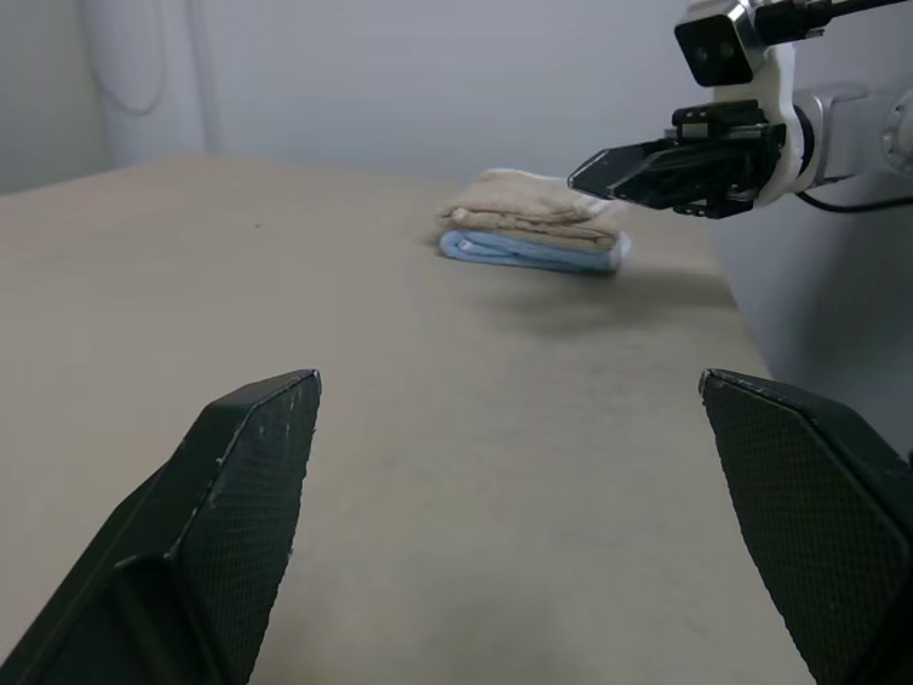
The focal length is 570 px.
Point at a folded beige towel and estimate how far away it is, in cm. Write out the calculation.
Pixel: (519, 196)
Opposite edges: (459, 196), (622, 223)
Span in the image = sqrt((622 - 459)**2 + (223 - 196)**2) = 165 px
True span ~ 14.8 cm
Distance from the camera = focal length * true span / span in the image = 570 * 14.8 / 165 = 51.1 cm
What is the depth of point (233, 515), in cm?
6.6
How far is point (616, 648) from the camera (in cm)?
18.3
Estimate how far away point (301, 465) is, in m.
0.10
